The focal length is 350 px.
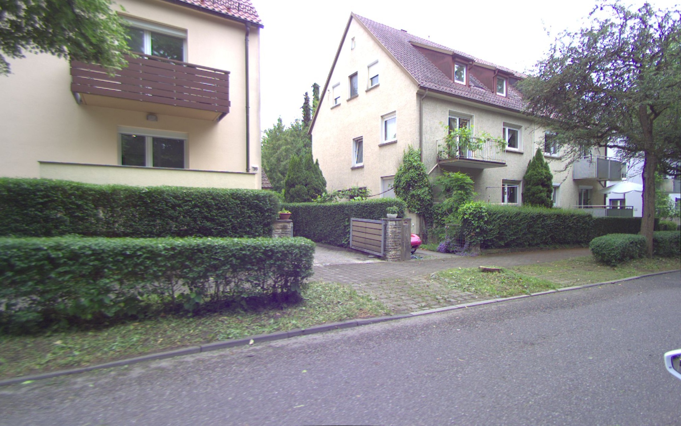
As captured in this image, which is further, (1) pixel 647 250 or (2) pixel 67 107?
(1) pixel 647 250

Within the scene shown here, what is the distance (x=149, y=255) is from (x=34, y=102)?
736 cm

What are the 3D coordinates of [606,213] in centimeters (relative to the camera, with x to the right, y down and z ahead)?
(1577, -13, 2089)

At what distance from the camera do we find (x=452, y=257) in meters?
11.1

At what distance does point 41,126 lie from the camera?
8.48 meters

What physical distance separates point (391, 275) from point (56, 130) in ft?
29.0

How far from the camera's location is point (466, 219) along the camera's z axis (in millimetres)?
12672

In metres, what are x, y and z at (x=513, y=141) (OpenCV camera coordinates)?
(10.03, -4.23, 20.62)

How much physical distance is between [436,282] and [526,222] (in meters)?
9.61

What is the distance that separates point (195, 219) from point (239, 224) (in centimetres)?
94

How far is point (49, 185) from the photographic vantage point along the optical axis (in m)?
6.26

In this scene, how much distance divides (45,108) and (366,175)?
12.8 m

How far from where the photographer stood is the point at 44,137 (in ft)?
27.9

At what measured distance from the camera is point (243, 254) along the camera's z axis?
467 cm

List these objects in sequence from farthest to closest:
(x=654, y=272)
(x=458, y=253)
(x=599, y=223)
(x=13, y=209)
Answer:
1. (x=599, y=223)
2. (x=458, y=253)
3. (x=654, y=272)
4. (x=13, y=209)

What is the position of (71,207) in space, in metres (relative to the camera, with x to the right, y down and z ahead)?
(-5.03, -0.15, 6.45)

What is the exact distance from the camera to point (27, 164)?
8364 mm

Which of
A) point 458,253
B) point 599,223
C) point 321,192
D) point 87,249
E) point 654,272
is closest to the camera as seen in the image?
point 87,249

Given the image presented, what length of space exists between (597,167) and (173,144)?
23668mm

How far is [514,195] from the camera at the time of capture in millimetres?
19510

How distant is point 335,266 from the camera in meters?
8.84

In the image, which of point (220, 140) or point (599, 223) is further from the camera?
point (599, 223)

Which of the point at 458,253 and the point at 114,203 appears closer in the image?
the point at 114,203
